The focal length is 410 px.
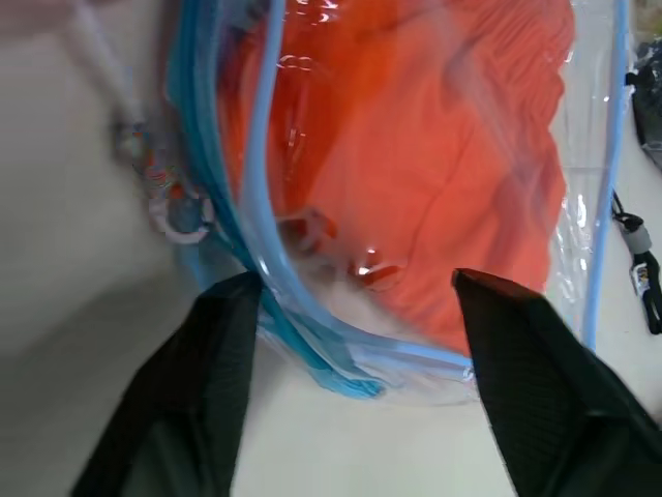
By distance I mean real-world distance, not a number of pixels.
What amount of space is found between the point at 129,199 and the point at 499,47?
185 mm

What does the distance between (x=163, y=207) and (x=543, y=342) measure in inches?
3.37

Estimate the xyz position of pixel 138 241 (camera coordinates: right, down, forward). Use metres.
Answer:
(-0.044, -0.001, 0.096)

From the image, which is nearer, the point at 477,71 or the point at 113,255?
the point at 113,255

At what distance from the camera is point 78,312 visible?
3.42 inches

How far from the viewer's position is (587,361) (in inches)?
2.57

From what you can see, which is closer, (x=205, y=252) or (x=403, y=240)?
(x=205, y=252)

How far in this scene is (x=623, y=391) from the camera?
0.06 meters

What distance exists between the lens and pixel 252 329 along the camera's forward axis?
87 millimetres

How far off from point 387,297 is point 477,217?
0.207ft

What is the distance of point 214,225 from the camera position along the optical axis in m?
0.10

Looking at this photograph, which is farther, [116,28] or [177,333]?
[116,28]

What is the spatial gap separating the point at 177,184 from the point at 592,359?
9.3 centimetres

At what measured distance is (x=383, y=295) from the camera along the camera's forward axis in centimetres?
14.3

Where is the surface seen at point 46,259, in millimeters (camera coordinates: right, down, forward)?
(-58, 2, 84)

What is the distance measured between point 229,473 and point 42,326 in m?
0.05

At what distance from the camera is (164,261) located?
3.89 inches

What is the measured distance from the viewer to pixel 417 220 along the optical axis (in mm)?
153

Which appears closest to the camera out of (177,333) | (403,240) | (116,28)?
(177,333)

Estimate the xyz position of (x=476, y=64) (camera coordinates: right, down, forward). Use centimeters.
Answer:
(6.8, -8.3, 18.3)

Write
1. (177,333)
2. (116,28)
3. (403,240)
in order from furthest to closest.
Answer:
(403,240) > (116,28) > (177,333)

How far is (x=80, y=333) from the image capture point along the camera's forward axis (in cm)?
8.7
